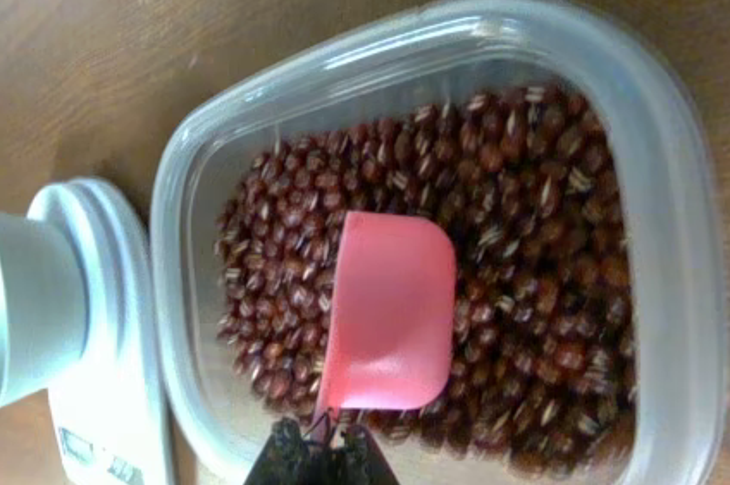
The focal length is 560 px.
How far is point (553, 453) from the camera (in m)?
0.126
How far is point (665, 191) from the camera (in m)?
0.084
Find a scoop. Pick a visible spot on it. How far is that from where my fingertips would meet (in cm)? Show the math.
Where the fingertips would meet: pixel (331, 451), depth ≈ 9.5 cm
Scoop: pixel (389, 348), depth ≈ 10.8 cm
Ahead = object depth − fingertip depth = 10.8 − 9.5 = 1.3 cm
Right of the fingertips ≈ 1.1 cm
Down from the fingertips ≈ -1.5 cm
Total distance = √(ahead² + right² + down²) = √(1.3² + 1.1² + (-1.5)²) = 2.3 cm
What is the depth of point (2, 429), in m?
0.607
